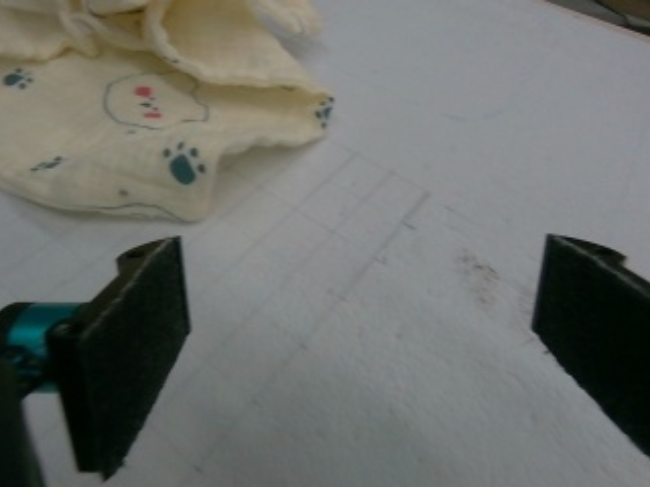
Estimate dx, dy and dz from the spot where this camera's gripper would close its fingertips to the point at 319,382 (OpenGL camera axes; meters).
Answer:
(-0.008, -0.037, -0.027)

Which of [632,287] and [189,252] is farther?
[189,252]

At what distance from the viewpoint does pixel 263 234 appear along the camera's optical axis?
0.175 m

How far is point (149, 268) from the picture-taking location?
8.1cm

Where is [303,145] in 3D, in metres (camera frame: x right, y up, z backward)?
(-0.010, 0.047, -0.211)

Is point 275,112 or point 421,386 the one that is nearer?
point 421,386

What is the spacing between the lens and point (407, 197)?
0.646 feet

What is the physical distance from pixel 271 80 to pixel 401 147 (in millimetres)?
74

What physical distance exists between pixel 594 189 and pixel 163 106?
21.5 cm

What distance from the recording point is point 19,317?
70mm

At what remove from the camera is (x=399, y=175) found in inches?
8.09

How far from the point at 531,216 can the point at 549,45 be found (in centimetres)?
18.0

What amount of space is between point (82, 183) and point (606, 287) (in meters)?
0.176

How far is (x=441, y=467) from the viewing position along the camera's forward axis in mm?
127

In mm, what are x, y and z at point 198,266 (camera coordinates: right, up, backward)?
(-47, -9, -162)

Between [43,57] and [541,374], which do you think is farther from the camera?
[43,57]

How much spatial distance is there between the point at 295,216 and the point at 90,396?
0.128 metres

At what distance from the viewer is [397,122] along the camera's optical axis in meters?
0.231

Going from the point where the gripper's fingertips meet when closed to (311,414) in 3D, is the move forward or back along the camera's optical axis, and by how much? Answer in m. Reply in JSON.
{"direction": "forward", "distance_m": 0.020}

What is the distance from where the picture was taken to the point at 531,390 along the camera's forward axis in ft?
0.477

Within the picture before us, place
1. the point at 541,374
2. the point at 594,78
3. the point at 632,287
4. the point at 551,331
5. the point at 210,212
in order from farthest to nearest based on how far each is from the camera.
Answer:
the point at 594,78 → the point at 210,212 → the point at 541,374 → the point at 551,331 → the point at 632,287

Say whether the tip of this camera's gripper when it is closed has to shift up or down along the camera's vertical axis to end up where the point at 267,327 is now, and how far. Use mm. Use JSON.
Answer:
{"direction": "down", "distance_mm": 22}

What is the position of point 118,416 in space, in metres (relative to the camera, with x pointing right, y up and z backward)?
(-0.032, -0.027, -0.067)

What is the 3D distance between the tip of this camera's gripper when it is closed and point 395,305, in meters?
0.054

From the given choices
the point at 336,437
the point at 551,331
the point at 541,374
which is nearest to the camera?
the point at 551,331

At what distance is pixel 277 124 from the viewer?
217mm

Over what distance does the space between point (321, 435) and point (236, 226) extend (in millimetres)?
86
